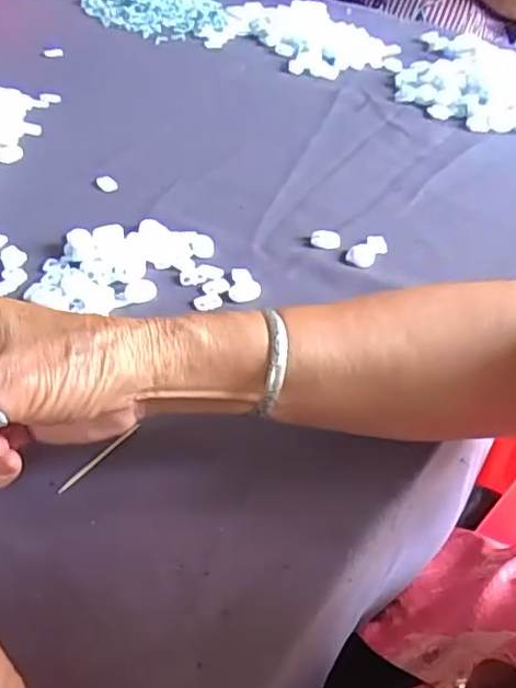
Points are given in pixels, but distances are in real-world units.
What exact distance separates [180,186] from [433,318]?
314mm

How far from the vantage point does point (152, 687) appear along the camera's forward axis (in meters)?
0.252

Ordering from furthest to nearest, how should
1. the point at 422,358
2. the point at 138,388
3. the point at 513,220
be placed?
the point at 513,220 > the point at 422,358 > the point at 138,388

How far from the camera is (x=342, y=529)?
1.039 feet

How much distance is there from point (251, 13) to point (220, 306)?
0.562 metres

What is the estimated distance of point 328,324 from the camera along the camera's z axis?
31.5 centimetres

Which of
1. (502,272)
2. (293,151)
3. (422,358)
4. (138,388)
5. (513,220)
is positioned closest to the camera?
(138,388)

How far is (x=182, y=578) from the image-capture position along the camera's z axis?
0.959 feet

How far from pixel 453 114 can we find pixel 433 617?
20.39 inches

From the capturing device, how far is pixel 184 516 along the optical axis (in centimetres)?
31.5

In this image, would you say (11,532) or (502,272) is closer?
(11,532)

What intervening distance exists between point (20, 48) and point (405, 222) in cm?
47.7

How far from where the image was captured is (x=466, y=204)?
0.575 meters

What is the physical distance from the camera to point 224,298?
1.492 ft

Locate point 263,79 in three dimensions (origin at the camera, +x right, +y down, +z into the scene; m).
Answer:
(0.004, -0.282, 0.760)

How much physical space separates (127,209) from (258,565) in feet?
1.096

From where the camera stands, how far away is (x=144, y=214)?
52.3 cm

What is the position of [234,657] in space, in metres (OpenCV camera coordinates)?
(-0.011, 0.143, 0.265)

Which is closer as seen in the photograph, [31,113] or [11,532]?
[11,532]

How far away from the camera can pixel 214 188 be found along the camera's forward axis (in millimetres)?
566

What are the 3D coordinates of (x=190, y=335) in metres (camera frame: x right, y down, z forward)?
(-0.032, -0.001, 0.292)

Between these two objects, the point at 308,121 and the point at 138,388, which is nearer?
the point at 138,388

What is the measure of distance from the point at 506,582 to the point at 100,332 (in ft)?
0.850
